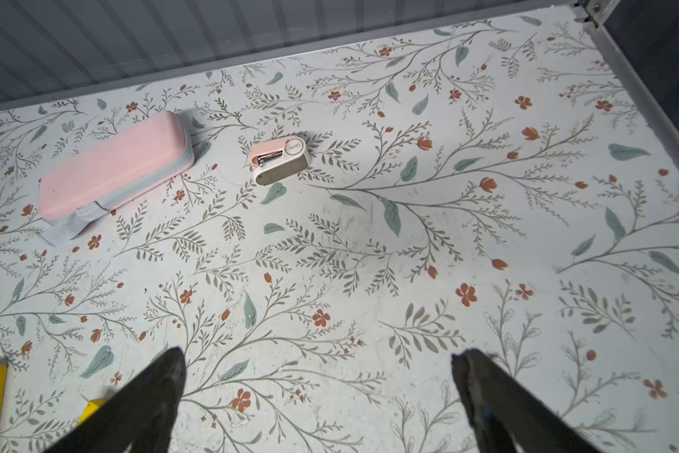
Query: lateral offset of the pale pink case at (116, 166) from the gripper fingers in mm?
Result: Left 232 millimetres
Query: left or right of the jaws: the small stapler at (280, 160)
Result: Left
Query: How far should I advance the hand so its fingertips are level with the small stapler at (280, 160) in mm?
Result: 219 millimetres
